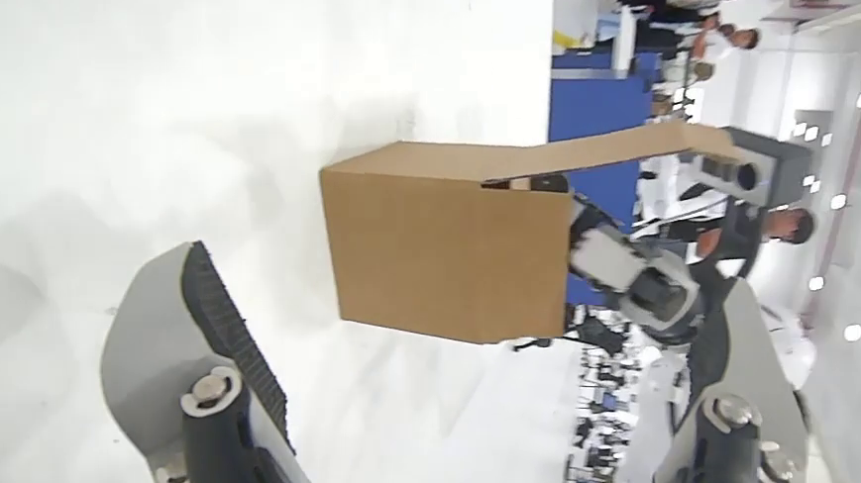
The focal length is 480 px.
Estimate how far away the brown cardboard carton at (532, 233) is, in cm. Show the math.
Actual size: about 9.0 cm
Opposite edges: (526, 148), (540, 336)
Size in the image = sqrt((540 - 526)^2 + (336 - 148)^2) = 189 px
Depth = focal length * actual size / size in the image = 480 * 9.0 / 189 = 22.9 cm
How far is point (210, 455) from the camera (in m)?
0.07
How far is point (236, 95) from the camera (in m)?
0.17
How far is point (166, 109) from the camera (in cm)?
14.5
